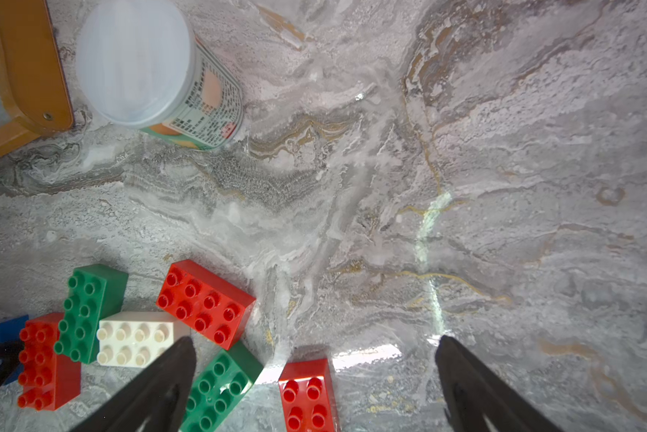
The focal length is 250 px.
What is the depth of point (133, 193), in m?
0.211
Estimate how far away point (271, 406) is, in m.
0.186
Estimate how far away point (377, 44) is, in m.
0.180
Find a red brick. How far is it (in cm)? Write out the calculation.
Location: (305, 396)
Edges: (282, 405), (333, 396)
Span in pixels = sqrt((333 - 282)^2 + (405 - 396)^2) = 52 px
Actual span ≈ 3.4 cm
Distance = focal length * actual span / span in pixels = 250 * 3.4 / 52 = 16.3 cm
